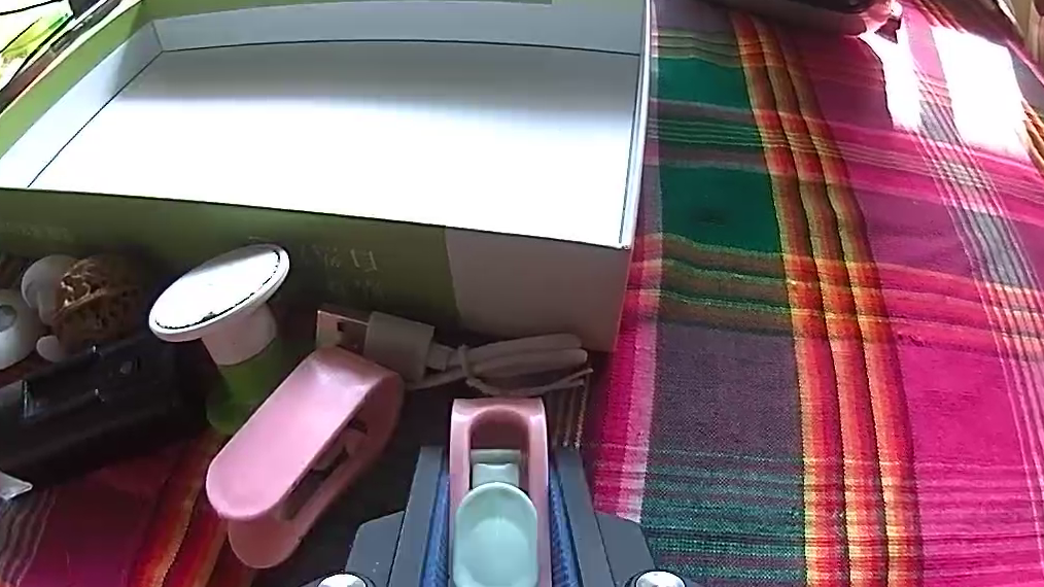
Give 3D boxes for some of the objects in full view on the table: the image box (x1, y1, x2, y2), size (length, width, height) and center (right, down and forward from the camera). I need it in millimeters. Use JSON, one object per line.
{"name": "pink plastic clip", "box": [206, 348, 404, 568], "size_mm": [46, 18, 24], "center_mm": [-44, 34, 119]}

